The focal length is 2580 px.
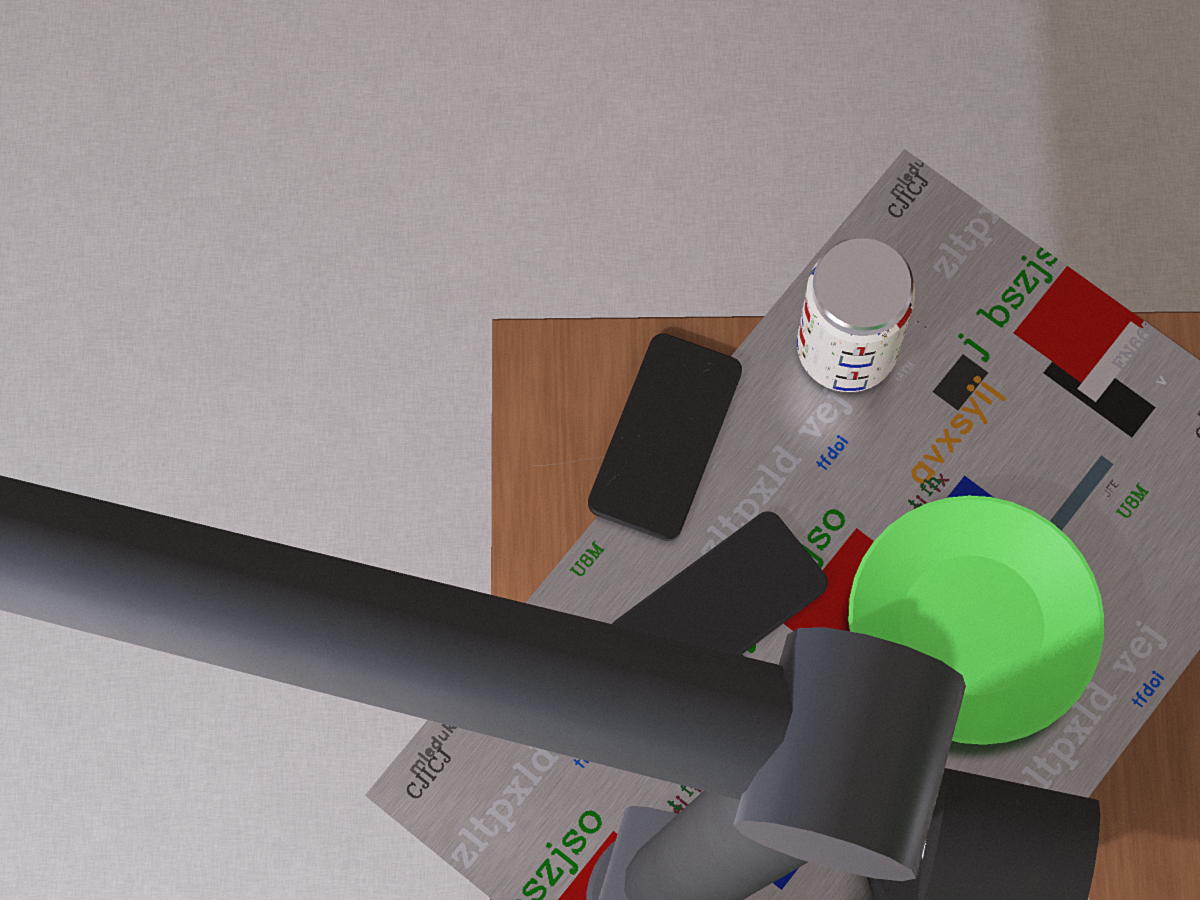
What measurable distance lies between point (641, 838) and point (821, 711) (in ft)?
2.031

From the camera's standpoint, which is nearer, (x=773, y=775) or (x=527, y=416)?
(x=773, y=775)

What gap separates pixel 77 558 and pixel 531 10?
1.720 m

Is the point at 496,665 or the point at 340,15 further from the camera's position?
the point at 340,15

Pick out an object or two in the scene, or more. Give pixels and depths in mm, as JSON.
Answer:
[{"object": "phone", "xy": [734, 590], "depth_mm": 1896}]

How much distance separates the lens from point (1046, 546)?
6.215 ft

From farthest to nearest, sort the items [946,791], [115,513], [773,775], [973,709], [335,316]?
[335,316], [973,709], [946,791], [115,513], [773,775]

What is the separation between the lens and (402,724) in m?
2.602

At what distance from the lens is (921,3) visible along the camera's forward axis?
2.837m

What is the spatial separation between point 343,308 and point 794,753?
65.94 inches

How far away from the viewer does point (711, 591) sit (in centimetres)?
189.6

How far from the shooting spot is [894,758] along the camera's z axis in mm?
1119

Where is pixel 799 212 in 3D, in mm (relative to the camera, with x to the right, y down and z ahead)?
(214, -255, 2765)

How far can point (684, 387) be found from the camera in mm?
1943

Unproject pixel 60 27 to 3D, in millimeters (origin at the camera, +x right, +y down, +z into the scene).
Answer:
(-593, -465, 2836)

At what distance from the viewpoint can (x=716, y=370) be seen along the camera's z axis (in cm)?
194.7

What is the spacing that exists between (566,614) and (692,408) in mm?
767

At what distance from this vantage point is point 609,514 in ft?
6.278
